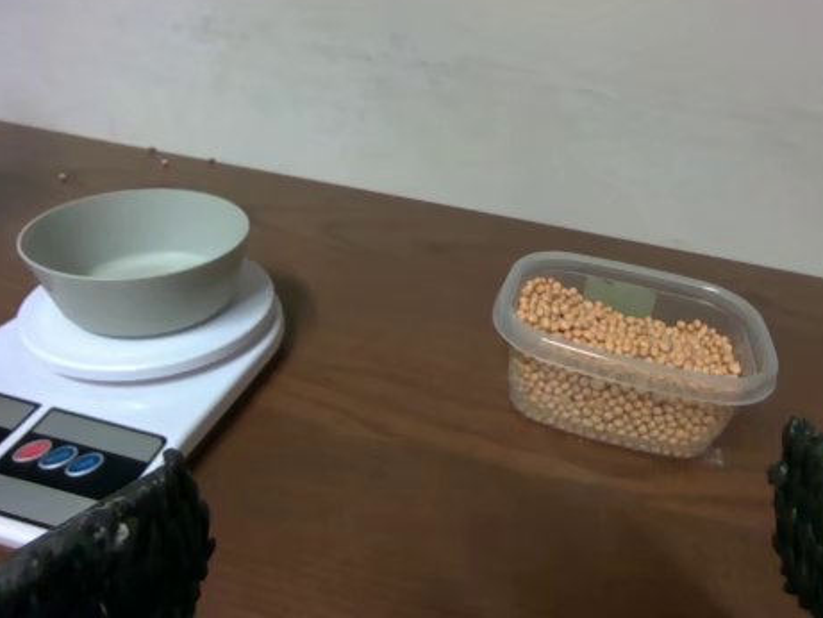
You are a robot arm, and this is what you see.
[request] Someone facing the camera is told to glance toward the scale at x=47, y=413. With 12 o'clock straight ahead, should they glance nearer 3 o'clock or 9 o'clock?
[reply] 3 o'clock
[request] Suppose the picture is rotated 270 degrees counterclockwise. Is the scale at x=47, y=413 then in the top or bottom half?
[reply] Top
